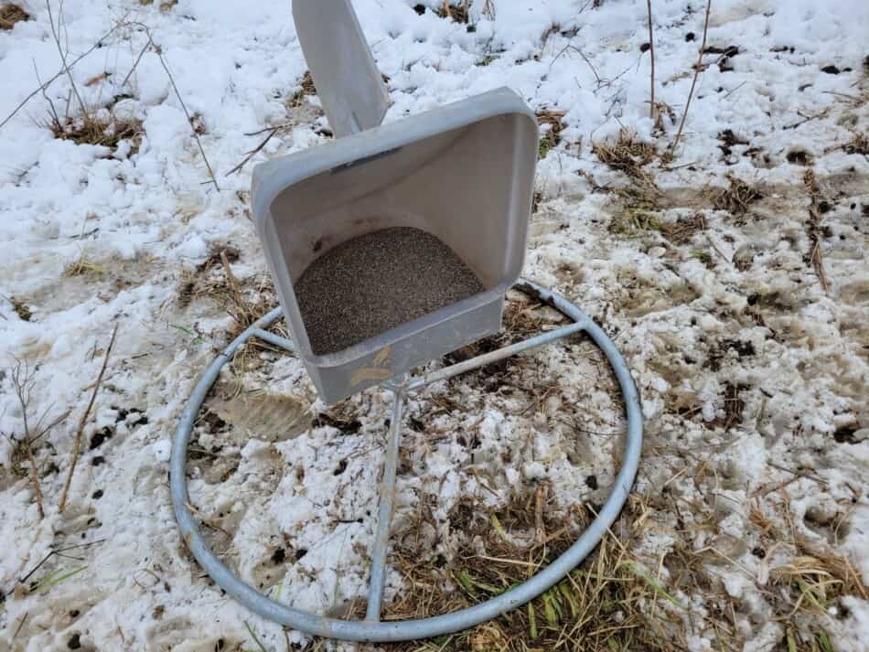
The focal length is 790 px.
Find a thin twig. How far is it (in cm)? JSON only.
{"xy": [83, 422], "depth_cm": 144.0}
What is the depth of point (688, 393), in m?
1.43
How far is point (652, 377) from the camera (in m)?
1.46
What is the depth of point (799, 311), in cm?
151.1
